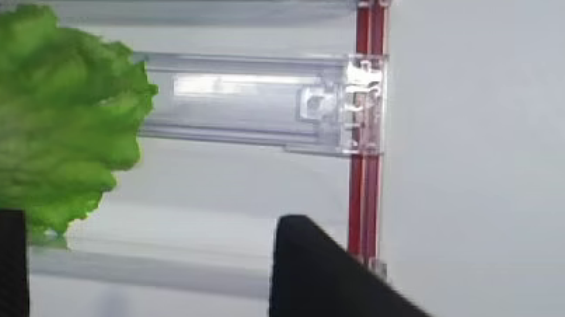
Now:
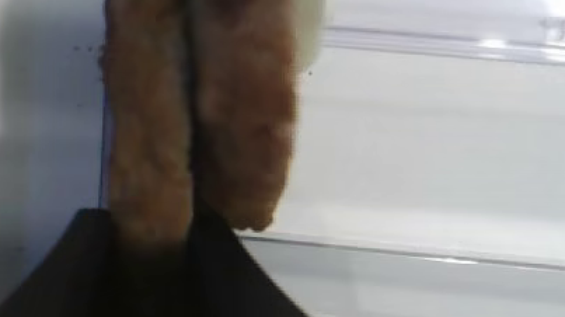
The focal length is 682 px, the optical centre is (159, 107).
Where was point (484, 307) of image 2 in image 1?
[220, 33]
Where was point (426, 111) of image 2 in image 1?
out of view
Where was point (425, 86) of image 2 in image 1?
out of view
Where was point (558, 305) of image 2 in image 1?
[270, 27]
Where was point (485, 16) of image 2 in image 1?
out of view
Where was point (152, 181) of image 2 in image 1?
out of view
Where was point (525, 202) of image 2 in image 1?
out of view
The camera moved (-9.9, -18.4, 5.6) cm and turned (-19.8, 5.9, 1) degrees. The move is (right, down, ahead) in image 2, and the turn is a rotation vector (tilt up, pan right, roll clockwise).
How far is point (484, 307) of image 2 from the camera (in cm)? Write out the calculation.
Same point in image 1: (220, 33)
Lens distortion: small
Corrected for the turn = (220, 33) rotated by (19.8, -5.9, -1) degrees = (148, -225)
Parallax in y = -225 - 307 = -532 px
Pixels from centre = -225 - 107 = -332 px
Depth = (focal length * move down - pixels from centre * move ahead) / parallax = (682 * (-18.4) - (-332) * 5.6) / (-532) = (-12548.8 - (-1859.2)) / (-532) = -10689.6 / (-532) = 20.1 cm
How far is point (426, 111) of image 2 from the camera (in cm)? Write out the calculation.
Same point in image 1: out of view, so can't triangulate
Depth: about 19.3 cm
